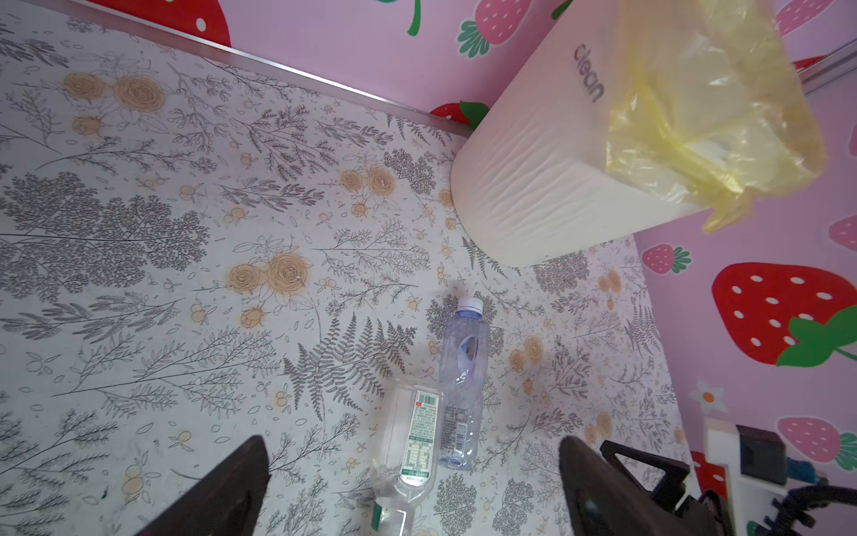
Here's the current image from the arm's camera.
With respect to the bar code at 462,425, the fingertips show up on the left side of the frame.
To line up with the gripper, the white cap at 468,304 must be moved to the left in this image.
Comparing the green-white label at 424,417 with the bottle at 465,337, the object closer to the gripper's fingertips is the green-white label.
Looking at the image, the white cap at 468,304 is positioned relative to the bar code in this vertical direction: up.
